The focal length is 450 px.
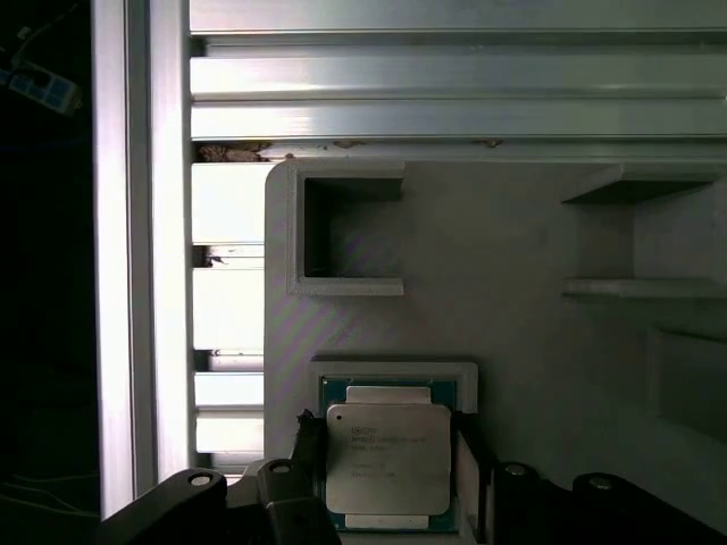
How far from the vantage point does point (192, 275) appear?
0.568ft

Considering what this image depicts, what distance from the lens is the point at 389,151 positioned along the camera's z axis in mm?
172

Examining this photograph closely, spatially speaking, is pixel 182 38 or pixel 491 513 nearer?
pixel 491 513

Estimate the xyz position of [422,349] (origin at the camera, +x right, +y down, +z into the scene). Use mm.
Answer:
(22, 25, 164)

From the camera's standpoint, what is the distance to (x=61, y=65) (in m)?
0.981

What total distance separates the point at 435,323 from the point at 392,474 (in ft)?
0.178

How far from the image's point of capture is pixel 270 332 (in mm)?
163

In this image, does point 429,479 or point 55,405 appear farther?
point 55,405

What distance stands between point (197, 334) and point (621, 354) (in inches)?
6.24

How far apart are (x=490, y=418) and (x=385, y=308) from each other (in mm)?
56

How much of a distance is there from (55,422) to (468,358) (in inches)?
45.45

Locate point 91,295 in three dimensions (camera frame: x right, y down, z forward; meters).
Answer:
(-0.601, 0.033, 0.994)

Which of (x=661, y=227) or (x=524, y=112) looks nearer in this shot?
(x=661, y=227)

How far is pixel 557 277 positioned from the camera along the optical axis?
0.162 m

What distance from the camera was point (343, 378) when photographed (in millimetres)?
156

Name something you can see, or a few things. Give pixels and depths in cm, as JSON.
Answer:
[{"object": "grey holder plate", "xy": [512, 341], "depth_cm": 16.3}, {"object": "cpu", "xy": [389, 460], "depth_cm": 15.3}]

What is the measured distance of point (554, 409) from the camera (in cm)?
16.4

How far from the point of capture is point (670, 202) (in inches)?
5.55
